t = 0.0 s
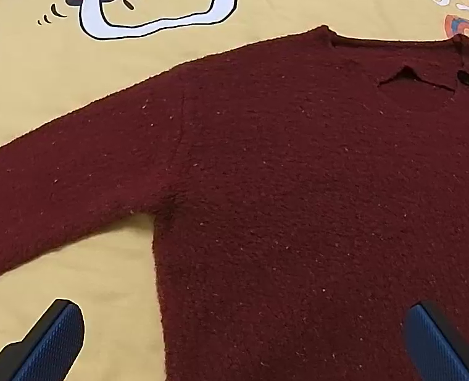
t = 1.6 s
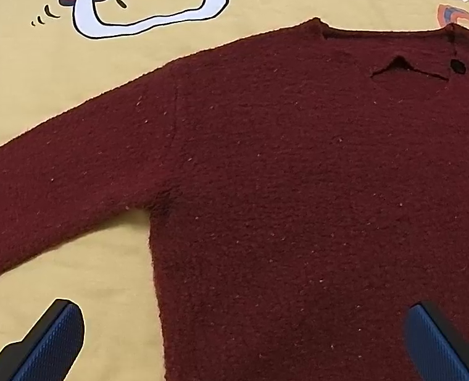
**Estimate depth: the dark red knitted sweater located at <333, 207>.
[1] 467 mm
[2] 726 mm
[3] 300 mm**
[3]

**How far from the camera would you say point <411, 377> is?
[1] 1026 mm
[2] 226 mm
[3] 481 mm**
[2]

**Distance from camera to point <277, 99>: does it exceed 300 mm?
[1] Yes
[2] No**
[1]

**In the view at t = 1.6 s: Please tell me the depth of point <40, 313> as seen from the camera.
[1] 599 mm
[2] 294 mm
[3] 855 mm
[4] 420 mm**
[2]

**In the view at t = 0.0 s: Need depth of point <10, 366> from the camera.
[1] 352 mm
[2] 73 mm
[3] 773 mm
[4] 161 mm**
[2]

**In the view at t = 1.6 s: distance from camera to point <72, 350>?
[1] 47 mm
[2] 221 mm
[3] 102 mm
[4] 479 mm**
[3]

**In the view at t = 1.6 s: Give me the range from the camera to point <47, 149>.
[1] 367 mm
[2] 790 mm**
[1]

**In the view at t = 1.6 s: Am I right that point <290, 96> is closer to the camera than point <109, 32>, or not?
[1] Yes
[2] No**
[1]

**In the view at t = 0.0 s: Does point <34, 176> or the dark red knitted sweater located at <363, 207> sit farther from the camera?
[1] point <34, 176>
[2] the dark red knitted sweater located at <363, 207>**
[1]

